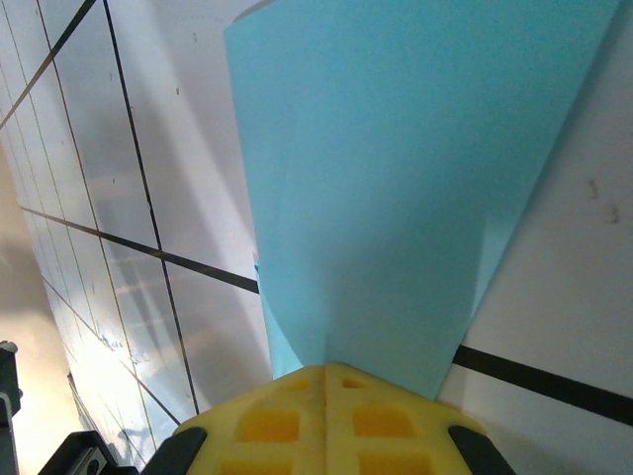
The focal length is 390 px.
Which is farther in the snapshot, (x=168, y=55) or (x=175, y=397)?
(x=175, y=397)

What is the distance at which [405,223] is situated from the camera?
6.6 centimetres

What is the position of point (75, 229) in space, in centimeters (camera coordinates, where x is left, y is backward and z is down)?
(17.6, -28.3, -0.9)

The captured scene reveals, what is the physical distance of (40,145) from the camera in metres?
0.306

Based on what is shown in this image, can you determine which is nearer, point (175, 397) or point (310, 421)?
point (310, 421)

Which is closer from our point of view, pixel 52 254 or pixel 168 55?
pixel 168 55

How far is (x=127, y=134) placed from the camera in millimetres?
155

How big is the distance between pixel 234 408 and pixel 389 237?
1.63 inches

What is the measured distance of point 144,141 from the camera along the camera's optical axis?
143mm

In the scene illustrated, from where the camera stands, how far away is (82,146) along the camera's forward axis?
21.1cm

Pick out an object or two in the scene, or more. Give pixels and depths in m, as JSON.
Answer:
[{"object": "paper", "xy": [396, 178], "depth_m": 0.065}]

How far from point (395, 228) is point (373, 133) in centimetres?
1.7

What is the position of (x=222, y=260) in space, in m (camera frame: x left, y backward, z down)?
(0.029, -0.122, 0.006)

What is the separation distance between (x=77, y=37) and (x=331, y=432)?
19.5 centimetres

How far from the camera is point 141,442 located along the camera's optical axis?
12.15 inches

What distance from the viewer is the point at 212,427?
6.4 cm

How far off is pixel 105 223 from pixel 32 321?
1.777 feet

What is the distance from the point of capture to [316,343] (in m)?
0.094
